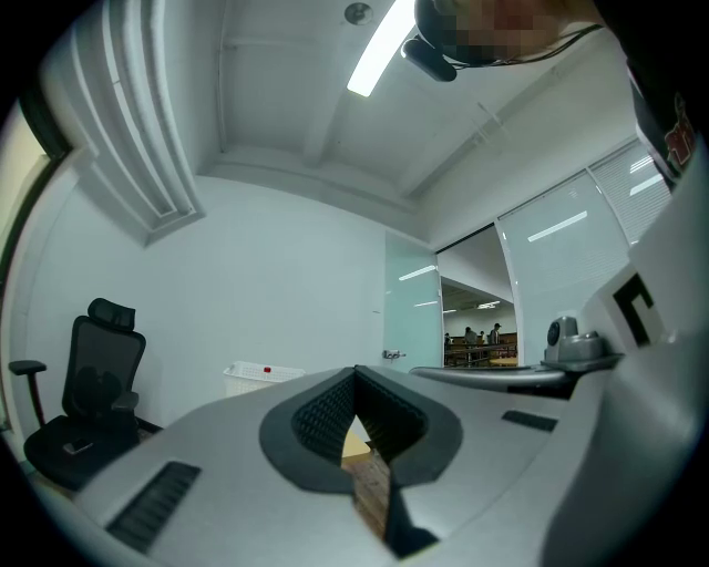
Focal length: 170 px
In terms of depth, which comes first from the camera: the point at (396, 189) or the point at (478, 174)? The point at (478, 174).
How much distance separates the camera from the point at (387, 341)? 163 cm.
Depth-wise, the point at (487, 154) or the point at (480, 259): which comes first? The point at (487, 154).
